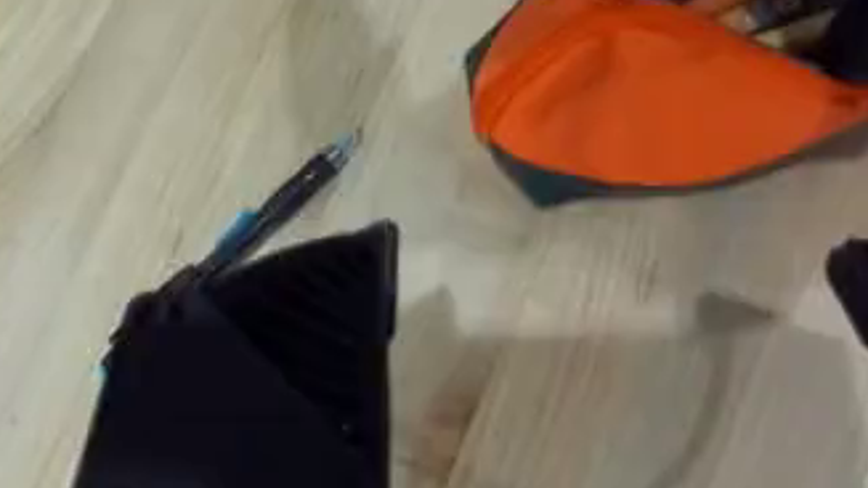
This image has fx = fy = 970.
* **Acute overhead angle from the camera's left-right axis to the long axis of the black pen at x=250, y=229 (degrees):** 40
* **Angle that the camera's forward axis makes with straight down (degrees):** 13
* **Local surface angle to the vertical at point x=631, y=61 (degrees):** 24
